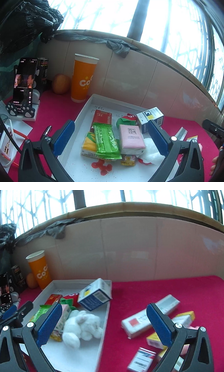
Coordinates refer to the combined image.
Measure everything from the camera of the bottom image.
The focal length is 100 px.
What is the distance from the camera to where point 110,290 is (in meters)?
0.301

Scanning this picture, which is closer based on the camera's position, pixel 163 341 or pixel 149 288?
pixel 163 341

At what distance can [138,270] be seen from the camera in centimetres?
38.7

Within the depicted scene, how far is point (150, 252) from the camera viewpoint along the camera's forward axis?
348mm

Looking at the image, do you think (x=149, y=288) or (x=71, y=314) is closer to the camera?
(x=71, y=314)

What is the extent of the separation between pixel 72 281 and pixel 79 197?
400 mm

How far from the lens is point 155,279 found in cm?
40.2

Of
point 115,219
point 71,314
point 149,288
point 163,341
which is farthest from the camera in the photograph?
point 149,288

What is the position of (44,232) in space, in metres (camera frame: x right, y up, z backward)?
(-0.273, 0.198, -0.318)

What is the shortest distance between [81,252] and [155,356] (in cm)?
38.9

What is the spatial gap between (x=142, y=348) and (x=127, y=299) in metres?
0.185

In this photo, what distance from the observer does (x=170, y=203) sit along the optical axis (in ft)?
1.283

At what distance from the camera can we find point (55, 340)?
0.653ft

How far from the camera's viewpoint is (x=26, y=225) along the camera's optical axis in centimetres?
49.6

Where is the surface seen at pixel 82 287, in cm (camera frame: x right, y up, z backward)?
(-11.1, -2.6, -38.0)

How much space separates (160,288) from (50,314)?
362 mm

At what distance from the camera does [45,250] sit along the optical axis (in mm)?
367
